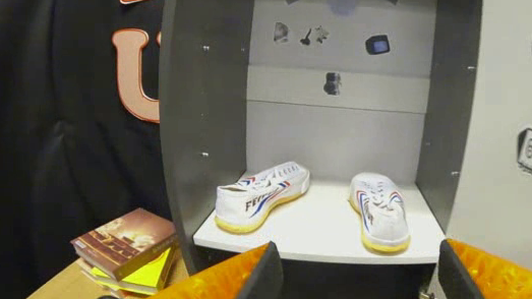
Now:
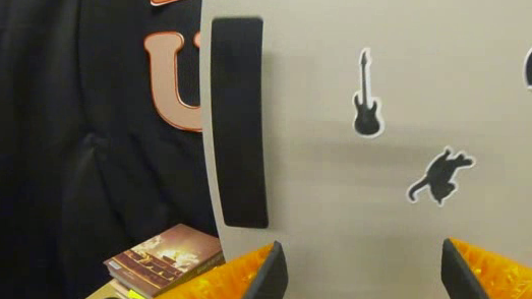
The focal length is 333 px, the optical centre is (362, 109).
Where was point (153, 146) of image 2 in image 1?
[117, 135]
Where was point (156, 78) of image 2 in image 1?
[121, 72]
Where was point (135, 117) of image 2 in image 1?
[102, 107]
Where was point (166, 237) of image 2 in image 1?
[127, 219]
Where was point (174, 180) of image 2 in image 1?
[135, 167]
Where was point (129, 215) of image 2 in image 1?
[93, 198]
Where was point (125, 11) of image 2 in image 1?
[96, 7]
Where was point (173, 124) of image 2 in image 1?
[135, 115]
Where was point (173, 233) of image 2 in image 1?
[133, 216]
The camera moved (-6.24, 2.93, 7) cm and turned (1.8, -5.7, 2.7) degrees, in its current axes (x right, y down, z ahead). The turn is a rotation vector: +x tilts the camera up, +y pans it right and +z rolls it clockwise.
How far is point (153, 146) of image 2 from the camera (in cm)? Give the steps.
Match in image 1: (117, 135)
Lens distortion: too large to triangulate
Depth by eye: about 78.3 cm
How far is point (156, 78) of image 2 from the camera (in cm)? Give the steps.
Match in image 1: (121, 72)
Lens distortion: too large to triangulate
Depth by eye: about 75.7 cm
